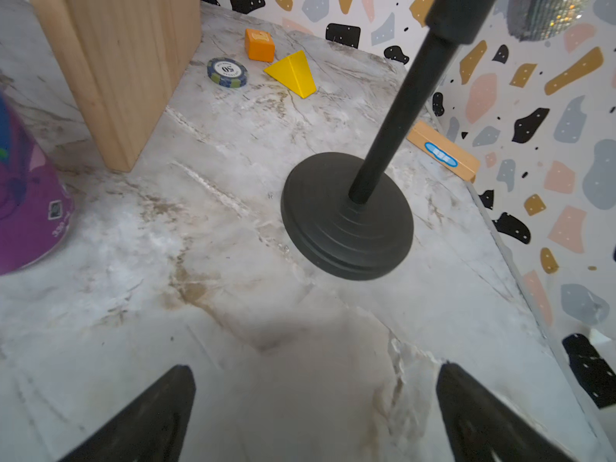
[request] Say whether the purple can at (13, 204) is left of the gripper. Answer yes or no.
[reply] yes
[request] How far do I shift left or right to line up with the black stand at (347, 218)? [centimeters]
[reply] right 2.0 centimeters
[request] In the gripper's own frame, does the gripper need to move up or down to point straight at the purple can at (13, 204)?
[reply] up
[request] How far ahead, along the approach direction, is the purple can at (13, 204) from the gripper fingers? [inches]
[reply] around 1.5 inches
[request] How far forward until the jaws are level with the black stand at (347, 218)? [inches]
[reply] around 4.4 inches
